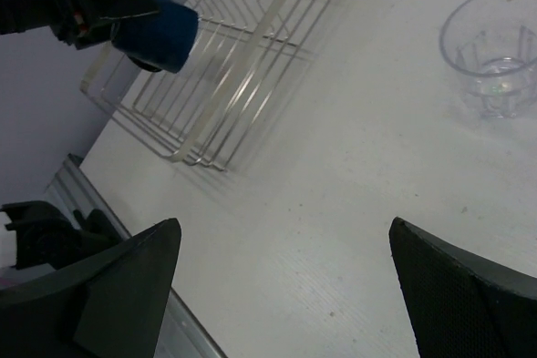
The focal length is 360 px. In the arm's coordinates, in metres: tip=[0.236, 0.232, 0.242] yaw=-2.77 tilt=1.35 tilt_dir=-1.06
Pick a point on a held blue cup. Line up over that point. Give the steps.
Held blue cup: at (156, 36)
Spot straight below the gripper: (415, 283)
Gap right in the image ≈ -0.235 m
Gap up in the image ≈ 0.294 m
Image right, in the arm's axes = (cos(yaw), sin(yaw)) = (cos(-2.77), sin(-2.77)) = (-0.932, -0.363)
Image up, in the arm's axes = (-sin(yaw), cos(yaw)) = (0.363, -0.932)
Move = gap right * image right + gap up * image up = -0.235 * (-0.932, -0.363) + 0.294 * (0.363, -0.932) = (0.326, -0.189) m
Target = tip + move = (0.236, 0.232) + (0.326, -0.189) = (0.562, 0.043) m
Distance to move = sqrt(0.326^2 + (-0.189)^2) = 0.377 m
Lined up already (within 0.02 m)? 0.377 >= 0.02, so no
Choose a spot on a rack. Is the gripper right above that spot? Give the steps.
Rack: at (224, 86)
Spot straight below the gripper: (415, 283)
Gap right in the image ≈ -0.151 m
Gap up in the image ≈ 0.209 m
Image right, in the arm's axes = (cos(yaw), sin(yaw)) = (cos(-2.77), sin(-2.77)) = (-0.932, -0.363)
Image up, in the arm's axes = (-sin(yaw), cos(yaw)) = (0.363, -0.932)
Move = gap right * image right + gap up * image up = -0.151 * (-0.932, -0.363) + 0.209 * (0.363, -0.932) = (0.217, -0.140) m
Target = tip + move = (0.236, 0.232) + (0.217, -0.140) = (0.453, 0.092) m
Distance to move = sqrt(0.217^2 + (-0.140)^2) = 0.258 m
Lined up (within 0.02 m)? 0.258 >= 0.02, so no
